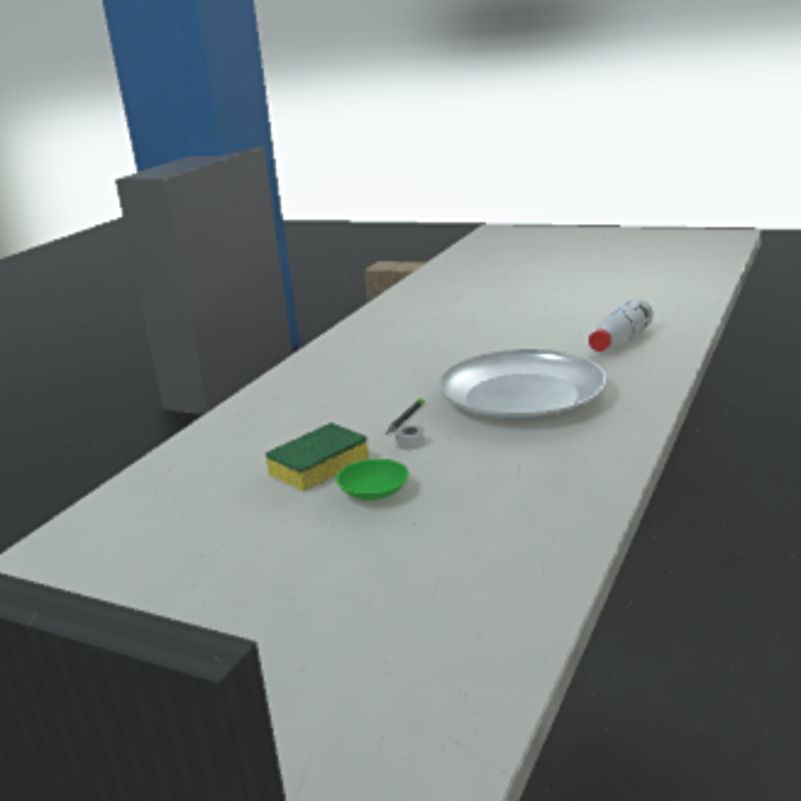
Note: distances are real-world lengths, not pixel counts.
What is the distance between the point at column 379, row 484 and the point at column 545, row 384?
33 cm

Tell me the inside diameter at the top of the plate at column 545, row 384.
21 cm

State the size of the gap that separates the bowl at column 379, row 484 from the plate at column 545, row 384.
15 cm

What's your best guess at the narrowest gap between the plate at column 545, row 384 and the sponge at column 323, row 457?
14 cm

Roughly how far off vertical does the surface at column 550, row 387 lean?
89°

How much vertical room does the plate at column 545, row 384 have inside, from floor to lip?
2 cm

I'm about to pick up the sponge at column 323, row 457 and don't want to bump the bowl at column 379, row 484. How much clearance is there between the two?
2 cm

